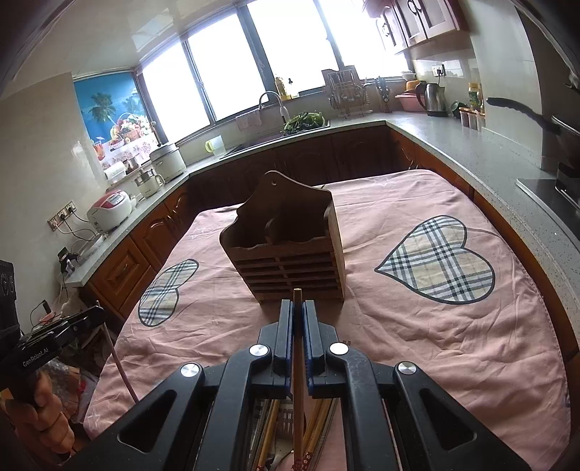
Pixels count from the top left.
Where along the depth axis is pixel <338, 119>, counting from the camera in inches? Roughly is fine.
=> about 57 inches
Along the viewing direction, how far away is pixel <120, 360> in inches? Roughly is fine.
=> about 13 inches
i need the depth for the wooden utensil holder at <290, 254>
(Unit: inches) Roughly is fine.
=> about 11 inches
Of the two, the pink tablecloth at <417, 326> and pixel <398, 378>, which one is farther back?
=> the pink tablecloth at <417, 326>
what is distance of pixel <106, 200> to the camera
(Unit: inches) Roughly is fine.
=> about 38 inches
